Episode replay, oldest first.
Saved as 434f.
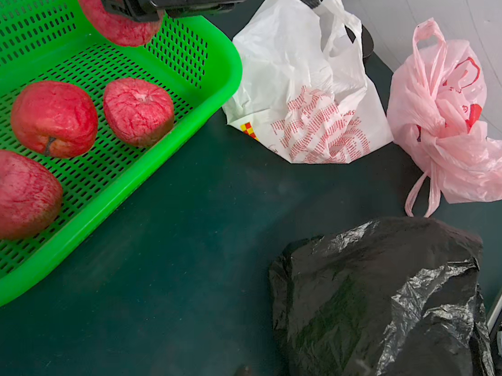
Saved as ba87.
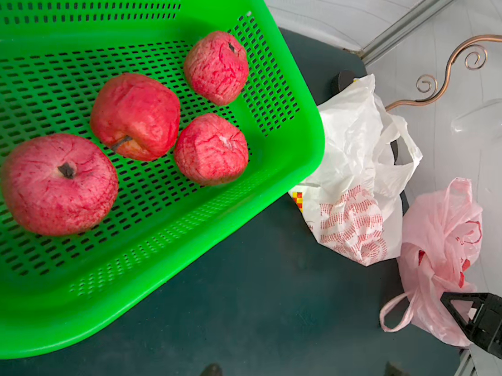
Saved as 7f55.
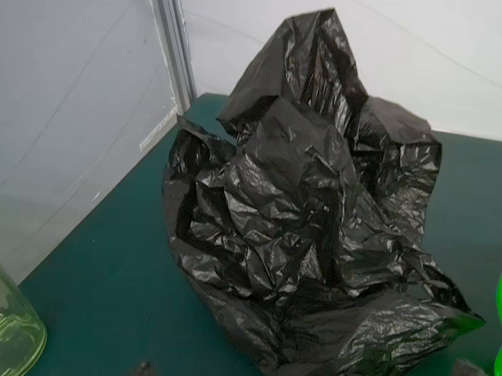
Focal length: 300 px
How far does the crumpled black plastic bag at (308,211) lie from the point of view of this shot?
24.1 centimeters
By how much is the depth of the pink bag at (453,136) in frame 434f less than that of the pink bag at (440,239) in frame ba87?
8.9 centimeters
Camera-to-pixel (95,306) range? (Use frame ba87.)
20.6 centimeters
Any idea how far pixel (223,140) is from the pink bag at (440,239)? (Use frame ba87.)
37.2 centimeters
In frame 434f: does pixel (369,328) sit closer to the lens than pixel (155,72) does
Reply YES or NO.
YES
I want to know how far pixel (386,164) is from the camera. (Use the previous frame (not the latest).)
47.5 centimeters
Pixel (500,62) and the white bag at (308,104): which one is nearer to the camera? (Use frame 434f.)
The white bag at (308,104)
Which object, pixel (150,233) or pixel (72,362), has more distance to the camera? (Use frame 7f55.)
Pixel (150,233)
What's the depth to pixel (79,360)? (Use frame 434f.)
30.9 centimeters
